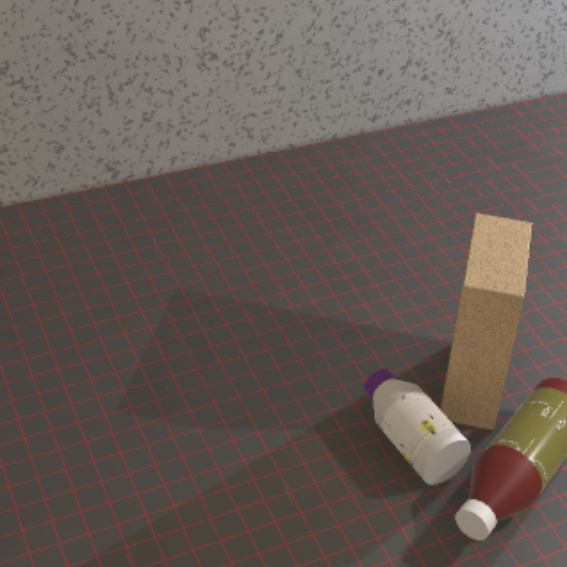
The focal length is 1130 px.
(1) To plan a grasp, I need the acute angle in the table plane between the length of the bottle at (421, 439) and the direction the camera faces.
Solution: 32°.
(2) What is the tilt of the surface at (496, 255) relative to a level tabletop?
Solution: 0°.
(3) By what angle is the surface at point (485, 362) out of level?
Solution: 90°.
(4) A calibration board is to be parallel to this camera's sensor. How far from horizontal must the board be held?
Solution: 49°.
